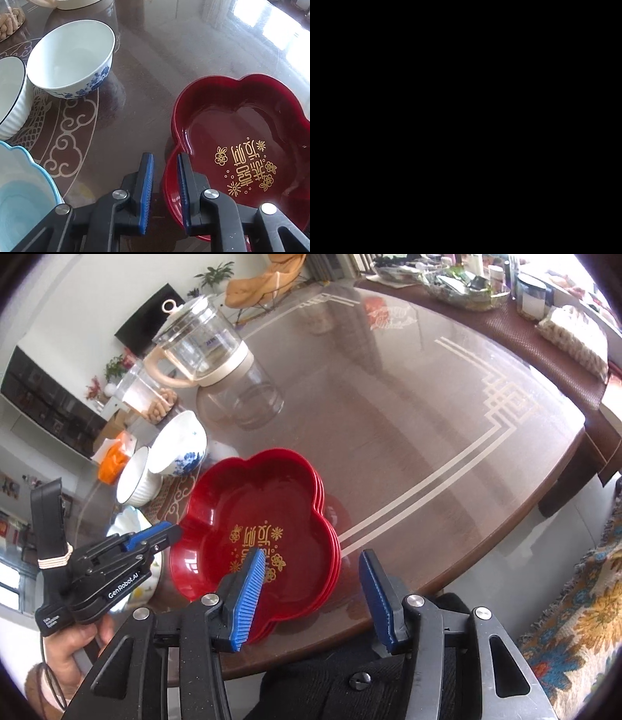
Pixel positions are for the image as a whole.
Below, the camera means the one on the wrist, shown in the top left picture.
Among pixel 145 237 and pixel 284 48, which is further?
pixel 284 48

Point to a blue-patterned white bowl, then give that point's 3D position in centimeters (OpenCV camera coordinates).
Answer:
(70, 59), at (-11.2, -8.5, 21.9)

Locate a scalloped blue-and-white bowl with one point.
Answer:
[0,209]

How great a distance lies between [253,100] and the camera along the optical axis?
0.618ft

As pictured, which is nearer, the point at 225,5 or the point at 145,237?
the point at 145,237

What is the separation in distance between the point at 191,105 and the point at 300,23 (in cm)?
63.6

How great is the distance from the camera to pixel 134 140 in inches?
8.03

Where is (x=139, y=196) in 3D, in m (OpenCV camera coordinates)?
(-0.007, 0.031, 0.078)

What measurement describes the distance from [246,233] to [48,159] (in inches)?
8.14

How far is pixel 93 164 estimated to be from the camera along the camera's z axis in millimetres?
192

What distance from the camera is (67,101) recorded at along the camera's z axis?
0.222m

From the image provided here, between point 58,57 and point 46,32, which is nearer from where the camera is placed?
point 58,57

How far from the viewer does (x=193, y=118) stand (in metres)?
0.186

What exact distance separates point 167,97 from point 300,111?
157mm

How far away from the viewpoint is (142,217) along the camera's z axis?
0.070 meters

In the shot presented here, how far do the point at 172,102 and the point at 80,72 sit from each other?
12.2 centimetres

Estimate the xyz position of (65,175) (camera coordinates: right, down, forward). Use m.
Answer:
(-0.099, 0.056, 0.185)

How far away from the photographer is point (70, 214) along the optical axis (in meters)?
0.066

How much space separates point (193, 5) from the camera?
317 mm

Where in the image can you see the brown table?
(207,29)
